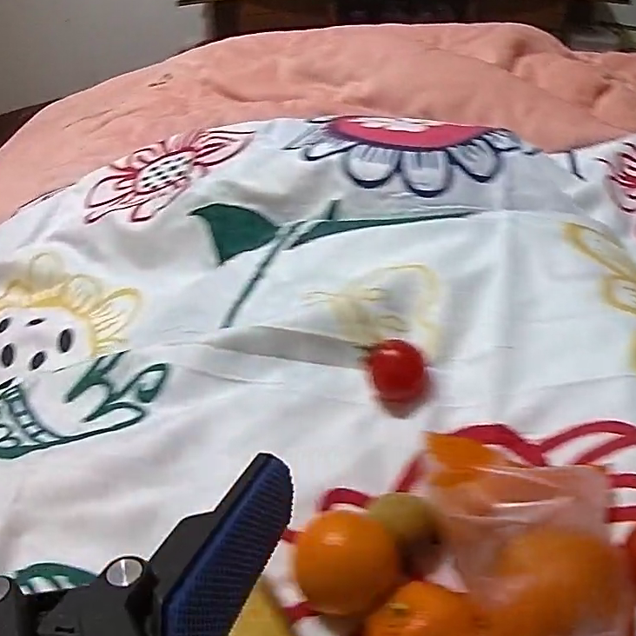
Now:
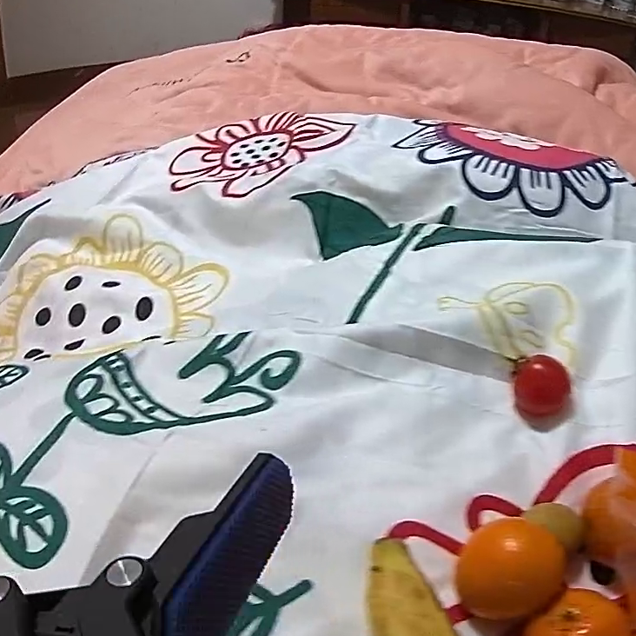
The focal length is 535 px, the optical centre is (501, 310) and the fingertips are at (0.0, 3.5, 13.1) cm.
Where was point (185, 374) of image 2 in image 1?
[71, 397]
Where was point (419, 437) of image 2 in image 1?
[275, 435]
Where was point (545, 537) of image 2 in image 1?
[369, 529]
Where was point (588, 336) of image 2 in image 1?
[453, 314]
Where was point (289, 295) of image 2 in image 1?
[180, 310]
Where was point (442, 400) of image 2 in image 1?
[299, 396]
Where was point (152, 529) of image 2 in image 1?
[32, 539]
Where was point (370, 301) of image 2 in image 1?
[242, 306]
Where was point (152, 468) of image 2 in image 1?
[31, 485]
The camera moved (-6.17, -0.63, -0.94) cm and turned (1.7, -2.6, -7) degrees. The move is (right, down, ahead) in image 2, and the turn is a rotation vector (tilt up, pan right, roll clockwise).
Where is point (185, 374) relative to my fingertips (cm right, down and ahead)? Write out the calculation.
Same point in image 1: (71, 397)
Lens distortion: too large to triangulate
Estimated depth ≈ 22.0 cm
Right of the camera ≈ -14.9 cm
Down from the camera ≈ 3.1 cm
Offset = (right, down, depth) − fingertips = (-14.9, 3.1, 22.0) − (0.0, 3.5, 13.1) = (-14.9, -0.4, 8.9) cm
Is that point where the fingertips would close? no
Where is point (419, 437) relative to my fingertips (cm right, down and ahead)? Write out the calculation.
Same point in image 1: (275, 435)
Lens distortion: too large to triangulate
Estimated depth ≈ 23.3 cm
Right of the camera ≈ -3.7 cm
Down from the camera ≈ 5.7 cm
Offset = (right, down, depth) − fingertips = (-3.7, 5.7, 23.3) − (0.0, 3.5, 13.1) = (-3.7, 2.2, 10.2) cm
Is that point where the fingertips would close? no
